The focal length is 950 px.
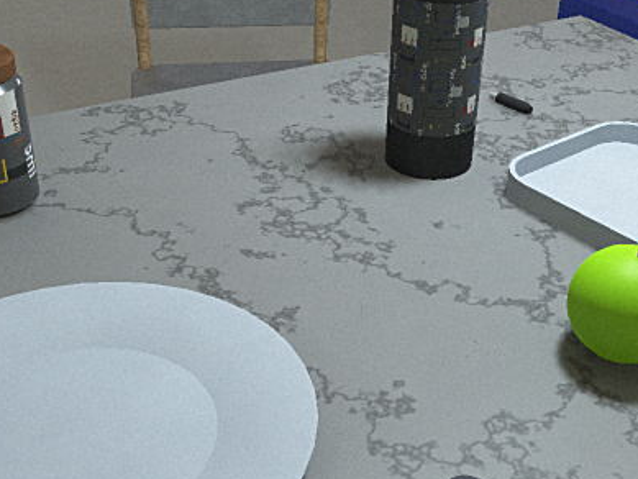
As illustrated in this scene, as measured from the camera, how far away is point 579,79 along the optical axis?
991 millimetres

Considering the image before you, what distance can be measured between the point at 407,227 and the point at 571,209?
126 mm

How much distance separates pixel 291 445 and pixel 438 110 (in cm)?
34.9

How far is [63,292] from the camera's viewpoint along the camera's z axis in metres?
0.622

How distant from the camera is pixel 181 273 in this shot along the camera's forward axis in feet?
2.196

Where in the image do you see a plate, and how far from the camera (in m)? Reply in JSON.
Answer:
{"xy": [79, 451], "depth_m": 0.516}

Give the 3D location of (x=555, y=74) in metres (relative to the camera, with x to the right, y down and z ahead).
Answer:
(0.252, -0.176, 1.001)

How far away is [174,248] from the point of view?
69.6 cm

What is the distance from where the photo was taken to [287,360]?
565mm

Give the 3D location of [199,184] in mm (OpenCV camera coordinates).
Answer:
(-96, -44, 779)

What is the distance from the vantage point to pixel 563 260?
689mm

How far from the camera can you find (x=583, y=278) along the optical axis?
57.1 centimetres

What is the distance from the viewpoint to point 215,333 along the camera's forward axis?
59.2cm
